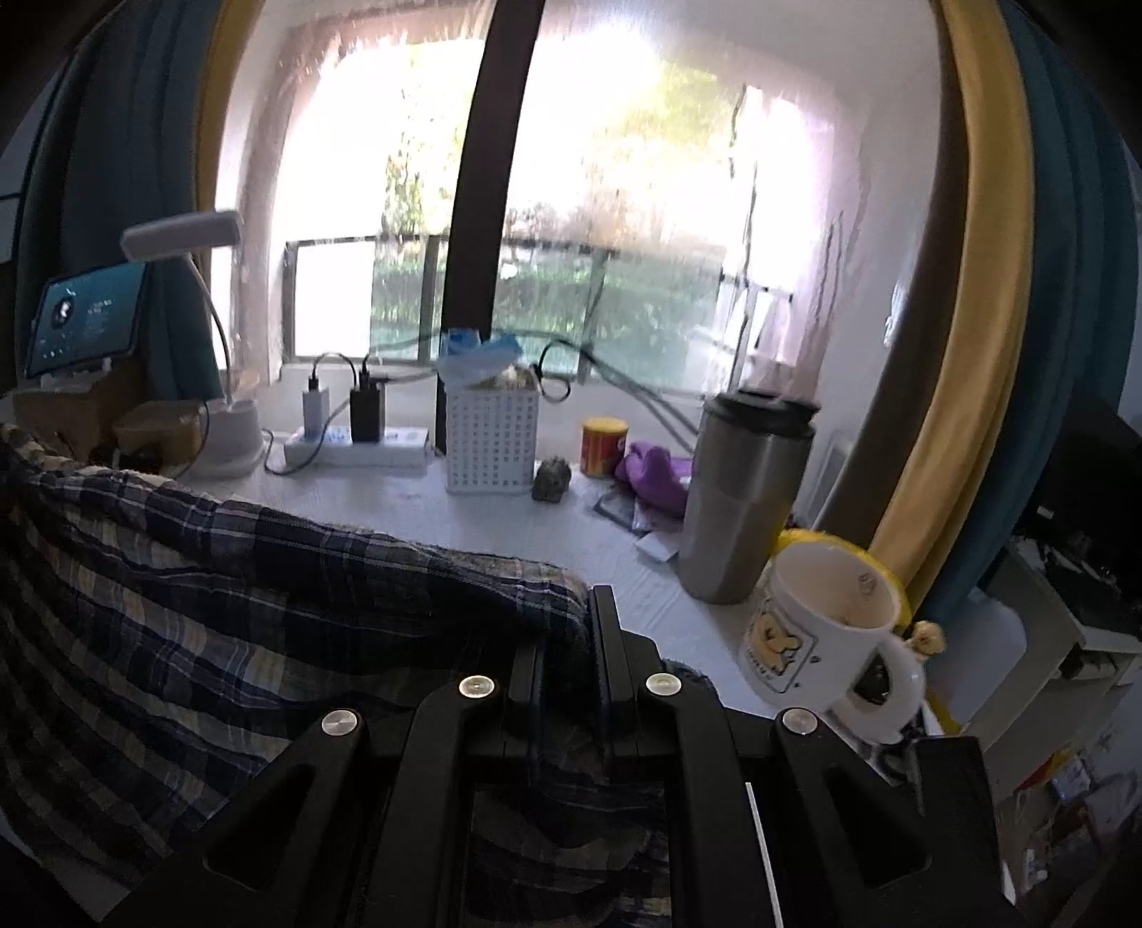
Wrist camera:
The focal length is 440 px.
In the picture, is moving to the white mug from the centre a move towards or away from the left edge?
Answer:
away from
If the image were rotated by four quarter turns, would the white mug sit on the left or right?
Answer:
right
